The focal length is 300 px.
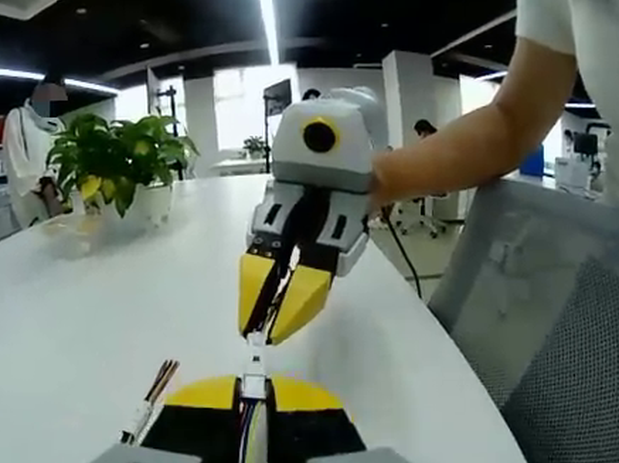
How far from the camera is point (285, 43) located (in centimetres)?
426.5

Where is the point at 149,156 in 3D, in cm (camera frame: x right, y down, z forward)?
(-34.9, -17.1, 58.0)

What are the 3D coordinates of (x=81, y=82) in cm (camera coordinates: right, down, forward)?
(-389.7, -275.2, 366.7)

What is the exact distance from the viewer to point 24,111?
35.53 inches

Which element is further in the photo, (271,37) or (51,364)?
(271,37)

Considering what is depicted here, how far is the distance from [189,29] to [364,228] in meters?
4.513

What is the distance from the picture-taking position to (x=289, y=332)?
15.0cm

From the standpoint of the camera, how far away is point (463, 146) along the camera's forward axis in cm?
29.5

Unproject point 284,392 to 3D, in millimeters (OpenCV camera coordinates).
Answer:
(-7, 55, 91)

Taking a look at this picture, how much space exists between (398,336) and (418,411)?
102 millimetres

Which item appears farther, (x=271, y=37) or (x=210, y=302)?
(x=271, y=37)

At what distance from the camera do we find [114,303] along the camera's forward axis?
33.2 cm

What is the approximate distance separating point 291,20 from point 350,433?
4.543m

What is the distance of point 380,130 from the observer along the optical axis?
0.754 ft

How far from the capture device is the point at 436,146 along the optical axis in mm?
305

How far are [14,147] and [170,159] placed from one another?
3.561ft

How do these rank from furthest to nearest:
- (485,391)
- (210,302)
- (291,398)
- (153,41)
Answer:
1. (153,41)
2. (210,302)
3. (485,391)
4. (291,398)

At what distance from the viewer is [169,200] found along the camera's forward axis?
0.654 meters

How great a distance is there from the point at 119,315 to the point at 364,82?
19.363 feet

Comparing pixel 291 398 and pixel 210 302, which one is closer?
pixel 291 398

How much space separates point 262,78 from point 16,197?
507.3cm

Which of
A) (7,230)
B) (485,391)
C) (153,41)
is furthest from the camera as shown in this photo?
(153,41)

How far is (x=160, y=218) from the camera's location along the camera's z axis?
0.643 m
